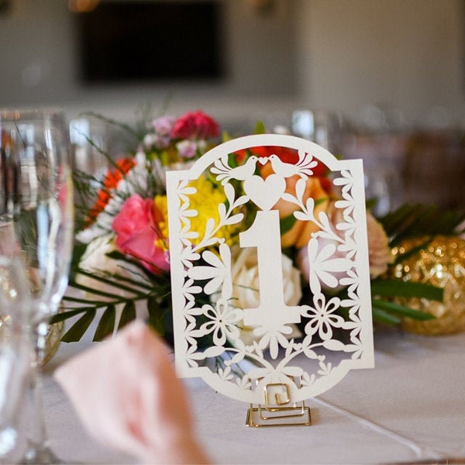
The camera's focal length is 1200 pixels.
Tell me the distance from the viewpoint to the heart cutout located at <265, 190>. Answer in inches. 33.1 in
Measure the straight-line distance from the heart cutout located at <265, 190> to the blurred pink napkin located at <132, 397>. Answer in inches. 8.9 in
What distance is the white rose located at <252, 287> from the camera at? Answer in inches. 34.9 in
